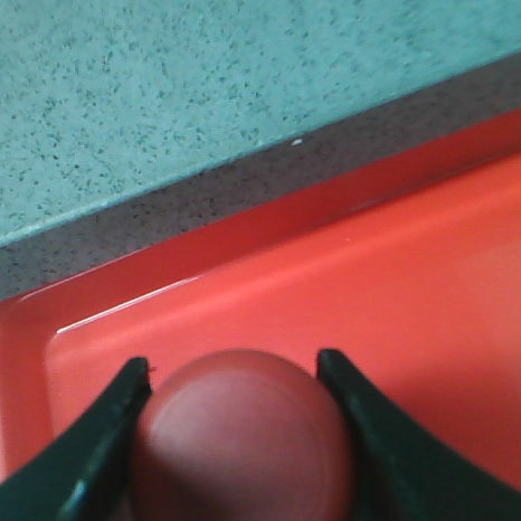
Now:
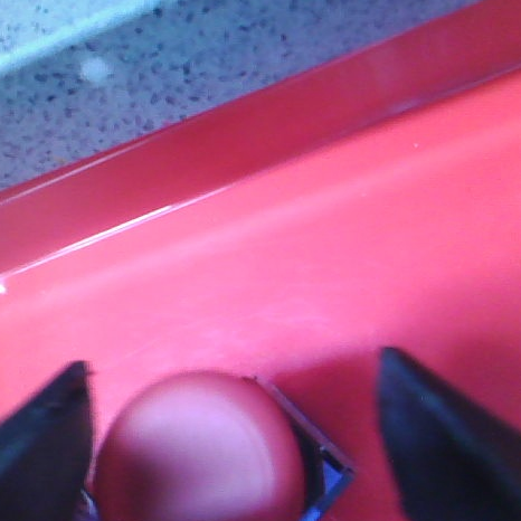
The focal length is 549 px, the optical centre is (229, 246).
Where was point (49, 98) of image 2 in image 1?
[134, 216]
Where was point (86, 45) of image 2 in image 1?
[162, 190]
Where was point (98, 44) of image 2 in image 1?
[168, 189]
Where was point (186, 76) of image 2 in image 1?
[210, 203]
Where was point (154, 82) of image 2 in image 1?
[193, 207]
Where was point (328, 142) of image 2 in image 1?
[290, 239]
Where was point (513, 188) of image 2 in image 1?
[405, 268]
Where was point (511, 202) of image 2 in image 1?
[403, 277]
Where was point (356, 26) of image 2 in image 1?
[305, 177]
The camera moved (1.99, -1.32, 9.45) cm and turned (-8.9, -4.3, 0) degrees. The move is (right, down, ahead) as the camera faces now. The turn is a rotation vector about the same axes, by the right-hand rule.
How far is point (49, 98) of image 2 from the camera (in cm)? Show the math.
In image 1: (134, 216)
Lens distortion: small
Corrected for the turn = (134, 216) rotated by (8.9, 4.3, 0) degrees = (175, 130)
Parallax in x = 175 − 49 = 126 px
Pixels from centre = 175 − 229 = -54 px
Depth = (focal length × move right − pixels from centre × move ahead) / parallax = (549 × 1.99 − (-54) × 9.45) / 126 = (1092.51 − (-510.3)) / 126 = 1602.81 / 126 = 12.7 cm
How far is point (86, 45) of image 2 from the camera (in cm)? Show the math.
In image 1: (162, 190)
Lens distortion: small
Corrected for the turn = (162, 190) rotated by (8.9, 4.3, 0) degrees = (202, 102)
Parallax in x = 202 − 86 = 116 px
Pixels from centre = 202 − 229 = -27 px
Depth = (focal length × move right − pixels from centre × move ahead) / parallax = (549 × 1.99 − (-27) × 9.45) / 116 = (1092.51 − (-255.15)) / 116 = 1347.66 / 116 = 11.6 cm
